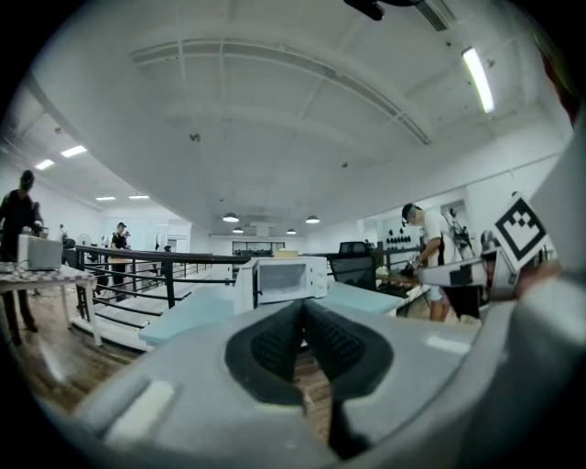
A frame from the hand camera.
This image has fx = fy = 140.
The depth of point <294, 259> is 90.9 centimeters.
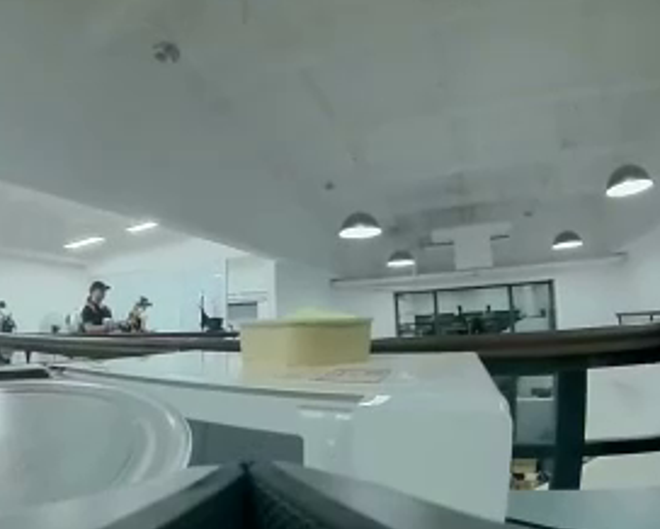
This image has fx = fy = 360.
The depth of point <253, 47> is 276.9 centimeters.
